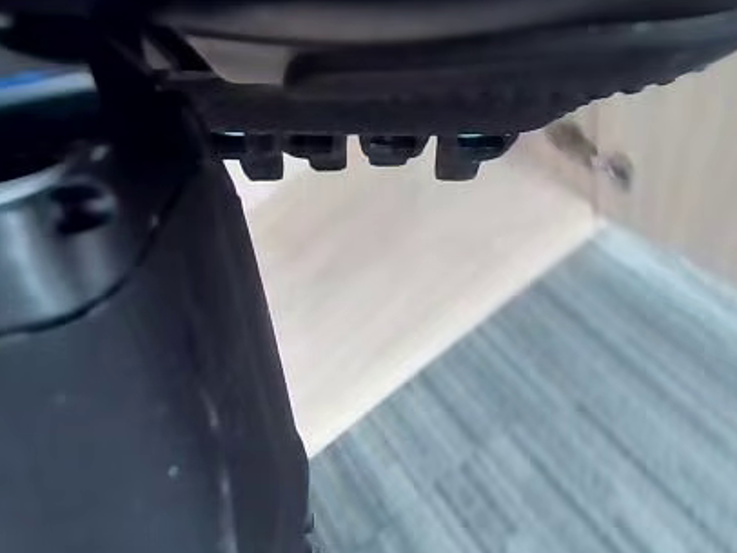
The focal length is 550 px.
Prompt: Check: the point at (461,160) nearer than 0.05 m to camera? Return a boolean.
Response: false

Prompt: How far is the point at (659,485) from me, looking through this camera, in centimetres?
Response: 60.9 cm

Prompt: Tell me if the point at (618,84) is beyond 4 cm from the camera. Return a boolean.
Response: true

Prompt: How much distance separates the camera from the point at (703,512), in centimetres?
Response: 58.6 cm

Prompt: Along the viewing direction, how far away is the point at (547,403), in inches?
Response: 26.9 in

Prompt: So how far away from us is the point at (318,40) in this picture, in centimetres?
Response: 4.9 cm

